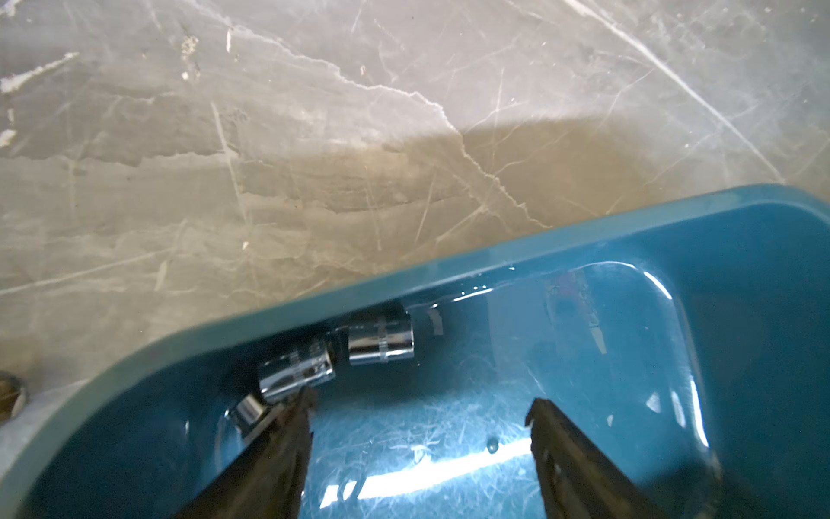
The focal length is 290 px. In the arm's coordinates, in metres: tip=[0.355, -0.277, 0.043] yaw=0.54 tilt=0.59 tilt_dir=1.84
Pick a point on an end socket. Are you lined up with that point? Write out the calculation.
End socket: at (381, 344)
Where the gripper would land: (404, 383)
Error right in the picture: about -0.011 m
Error up in the picture: about 0.018 m
Picture right, in the arm's axes = (cos(yaw), sin(yaw)) = (cos(0.54), sin(0.54)) = (0.858, 0.514)
Picture up, in the arm's axes = (-sin(yaw), cos(yaw)) = (-0.514, 0.858)
Move = error right * picture right + error up * picture up = -0.011 * (0.858, 0.514) + 0.018 * (-0.514, 0.858) = (-0.019, 0.010) m
New position = tip + move = (0.355, -0.277) + (-0.019, 0.010) = (0.336, -0.267) m
Distance to move = sqrt((-0.019)^2 + 0.010^2) = 0.021 m
Lined up (within 0.02 m)? 0.021 >= 0.02, so no
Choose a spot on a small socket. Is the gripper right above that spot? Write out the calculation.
Small socket: at (250, 411)
Where the gripper would land: (404, 383)
Error right in the picture: about -0.058 m
Error up in the picture: about -0.001 m
Picture right, in the arm's axes = (cos(yaw), sin(yaw)) = (cos(0.54), sin(0.54)) = (0.858, 0.514)
Picture up, in the arm's axes = (-sin(yaw), cos(yaw)) = (-0.514, 0.858)
Move = error right * picture right + error up * picture up = -0.058 * (0.858, 0.514) + (-0.001) * (-0.514, 0.858) = (-0.049, -0.031) m
New position = tip + move = (0.355, -0.277) + (-0.049, -0.031) = (0.306, -0.308) m
Distance to move = sqrt((-0.049)^2 + (-0.031)^2) = 0.058 m
Lined up (within 0.02 m)? 0.058 >= 0.02, so no
